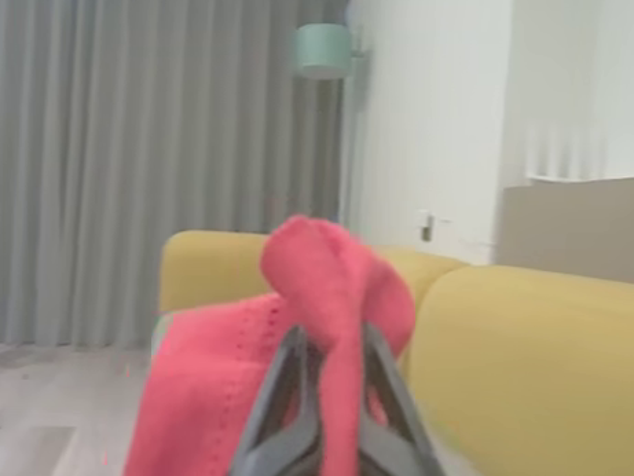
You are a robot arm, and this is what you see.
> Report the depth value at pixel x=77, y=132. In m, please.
From where the picture was taken, pixel x=77, y=132 is about 3.58m away.
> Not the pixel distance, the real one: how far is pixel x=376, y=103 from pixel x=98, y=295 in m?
Pixel x=98, y=295 lies at a distance from pixel x=376, y=103 of about 1.76m.
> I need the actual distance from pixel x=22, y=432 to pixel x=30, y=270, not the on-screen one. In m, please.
As the crow flies, pixel x=22, y=432 to pixel x=30, y=270 is 1.55m.
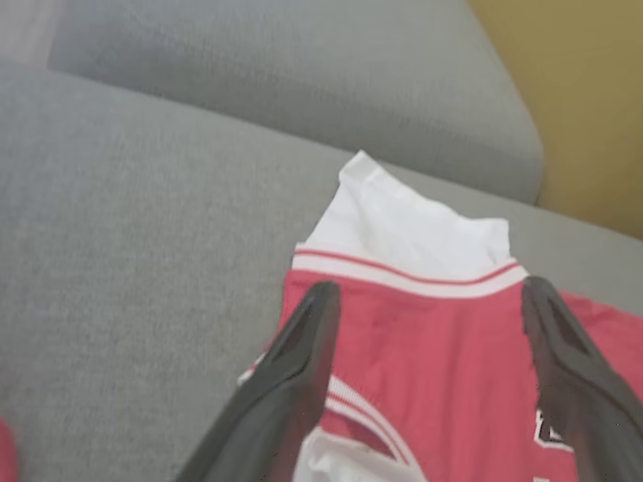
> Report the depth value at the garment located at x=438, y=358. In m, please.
From where the picture was taken, the garment located at x=438, y=358 is about 0.24m away.
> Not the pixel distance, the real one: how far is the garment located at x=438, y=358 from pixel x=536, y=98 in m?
Pixel x=536, y=98 lies at a distance from the garment located at x=438, y=358 of about 0.62m.
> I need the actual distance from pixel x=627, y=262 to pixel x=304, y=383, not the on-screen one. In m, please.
As the crow flies, pixel x=627, y=262 to pixel x=304, y=383 is 0.45m.
